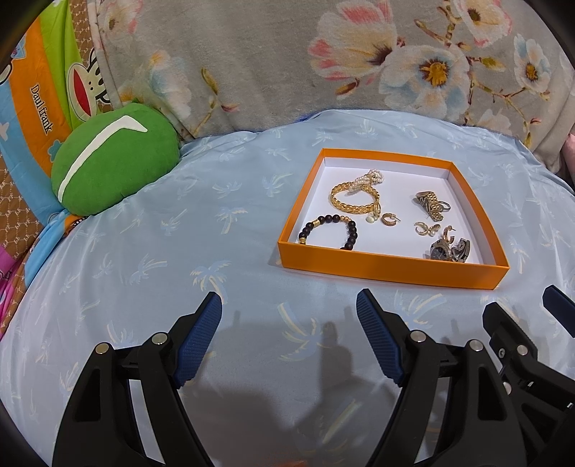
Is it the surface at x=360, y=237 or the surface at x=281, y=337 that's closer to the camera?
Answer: The closer one is the surface at x=281, y=337.
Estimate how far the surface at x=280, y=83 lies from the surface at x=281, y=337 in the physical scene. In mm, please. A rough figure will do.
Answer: ~451 mm
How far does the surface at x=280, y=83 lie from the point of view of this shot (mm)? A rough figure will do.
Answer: Looks like 382 mm.
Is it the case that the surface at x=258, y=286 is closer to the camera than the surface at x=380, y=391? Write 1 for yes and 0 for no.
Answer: 0
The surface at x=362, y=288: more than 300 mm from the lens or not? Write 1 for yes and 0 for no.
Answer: 0
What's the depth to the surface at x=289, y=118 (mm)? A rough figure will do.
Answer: I'd say 447 mm.
